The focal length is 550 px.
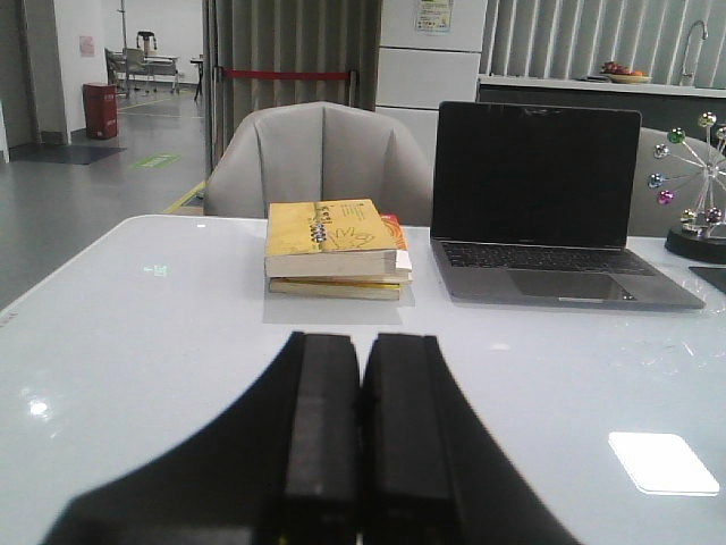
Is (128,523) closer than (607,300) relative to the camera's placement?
Yes

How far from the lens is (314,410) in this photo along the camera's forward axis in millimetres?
89

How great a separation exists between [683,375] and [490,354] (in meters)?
0.18

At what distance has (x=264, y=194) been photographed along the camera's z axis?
3.798 ft

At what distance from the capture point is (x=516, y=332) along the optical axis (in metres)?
0.59

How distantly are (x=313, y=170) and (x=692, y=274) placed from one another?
0.74 m

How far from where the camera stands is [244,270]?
719 mm

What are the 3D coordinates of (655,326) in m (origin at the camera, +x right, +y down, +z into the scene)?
(0.323, 0.088, 0.622)

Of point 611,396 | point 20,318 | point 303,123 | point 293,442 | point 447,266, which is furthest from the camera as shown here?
point 303,123

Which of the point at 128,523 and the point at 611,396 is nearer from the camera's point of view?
the point at 128,523

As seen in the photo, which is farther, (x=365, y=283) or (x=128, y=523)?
(x=365, y=283)

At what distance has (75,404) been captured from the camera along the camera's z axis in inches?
17.49

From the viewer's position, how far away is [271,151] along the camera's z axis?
116.3 cm

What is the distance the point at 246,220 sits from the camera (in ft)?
3.02

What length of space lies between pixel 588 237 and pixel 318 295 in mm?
449

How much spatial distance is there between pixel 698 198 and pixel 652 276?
226mm

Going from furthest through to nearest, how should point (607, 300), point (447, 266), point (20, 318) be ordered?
point (447, 266) > point (607, 300) > point (20, 318)

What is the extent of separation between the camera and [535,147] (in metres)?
0.82

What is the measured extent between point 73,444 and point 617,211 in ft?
2.51

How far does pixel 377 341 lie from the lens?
0.11 metres

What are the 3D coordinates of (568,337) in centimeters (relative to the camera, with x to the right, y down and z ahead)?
(21.5, 9.5, 58.7)

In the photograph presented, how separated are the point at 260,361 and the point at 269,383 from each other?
1.431 ft

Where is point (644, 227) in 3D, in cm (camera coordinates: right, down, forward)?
(52.5, -3.7, 104.7)
